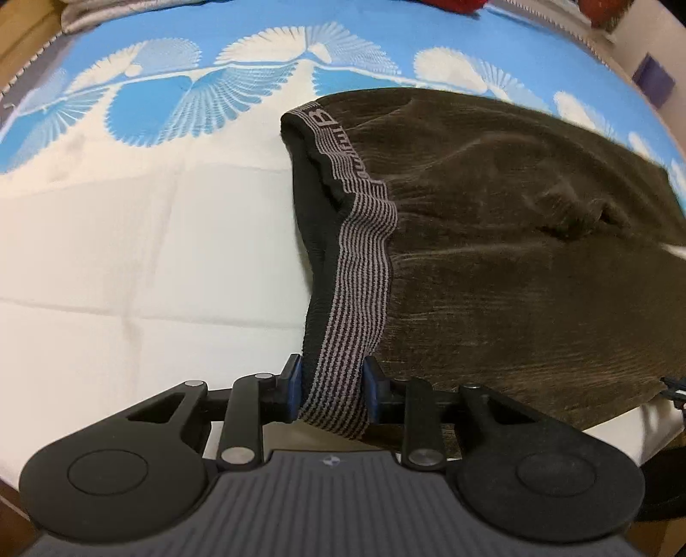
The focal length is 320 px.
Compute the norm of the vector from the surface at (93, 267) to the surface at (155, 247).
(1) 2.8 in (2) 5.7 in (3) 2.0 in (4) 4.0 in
1
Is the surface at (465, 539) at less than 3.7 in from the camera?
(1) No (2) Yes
2
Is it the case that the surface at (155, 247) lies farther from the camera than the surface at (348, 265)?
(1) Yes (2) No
1
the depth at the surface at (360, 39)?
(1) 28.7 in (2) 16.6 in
2
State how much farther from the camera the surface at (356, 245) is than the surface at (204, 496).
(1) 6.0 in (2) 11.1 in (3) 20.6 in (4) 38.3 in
1
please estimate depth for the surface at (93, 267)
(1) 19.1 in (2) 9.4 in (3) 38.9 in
2
